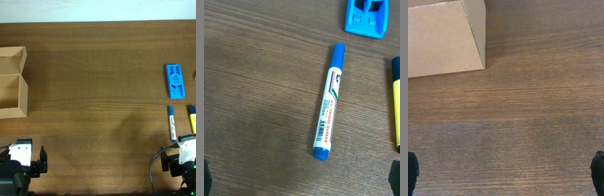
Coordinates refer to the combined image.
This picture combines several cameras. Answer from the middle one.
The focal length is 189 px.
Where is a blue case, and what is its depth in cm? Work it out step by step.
Pixel: (367, 13)
Endpoints: (346, 15), (388, 18)
Span in pixels = sqrt((388 - 346)^2 + (18 - 15)^2) = 42 px
Real span: about 5.5 cm
Depth = focal length * real span / span in pixels = 189 * 5.5 / 42 = 24.8 cm
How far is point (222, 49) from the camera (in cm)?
22.3
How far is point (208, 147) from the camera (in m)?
0.172
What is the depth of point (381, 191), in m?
0.172
